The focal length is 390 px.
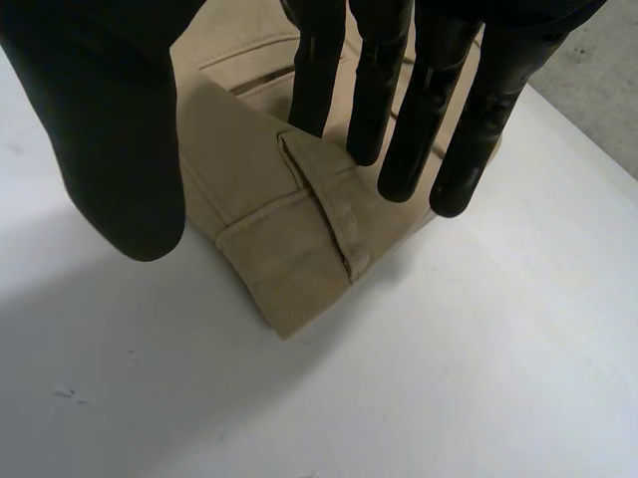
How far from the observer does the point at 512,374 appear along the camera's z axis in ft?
0.56

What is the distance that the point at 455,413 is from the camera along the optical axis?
145 millimetres

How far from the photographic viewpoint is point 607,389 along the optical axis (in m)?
0.20

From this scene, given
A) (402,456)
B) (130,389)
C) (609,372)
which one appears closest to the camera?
(130,389)

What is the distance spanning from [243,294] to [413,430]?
0.07 metres

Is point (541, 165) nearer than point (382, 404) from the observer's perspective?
No

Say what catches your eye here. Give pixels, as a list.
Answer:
- shorts (270, 229)

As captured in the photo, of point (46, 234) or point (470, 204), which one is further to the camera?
point (470, 204)

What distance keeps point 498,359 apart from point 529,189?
0.19 m

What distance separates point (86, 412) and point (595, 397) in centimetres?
21.9

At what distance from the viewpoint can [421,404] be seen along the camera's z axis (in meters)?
0.14

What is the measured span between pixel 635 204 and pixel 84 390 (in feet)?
1.96

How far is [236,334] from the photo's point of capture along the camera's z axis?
0.12 m

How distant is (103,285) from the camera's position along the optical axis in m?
0.12

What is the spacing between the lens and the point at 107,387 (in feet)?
0.33

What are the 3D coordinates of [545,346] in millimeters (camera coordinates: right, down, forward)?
(116, 56, 197)

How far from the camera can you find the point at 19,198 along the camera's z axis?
120 millimetres

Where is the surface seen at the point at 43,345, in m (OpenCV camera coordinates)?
(-0.070, 0.028, 0.100)
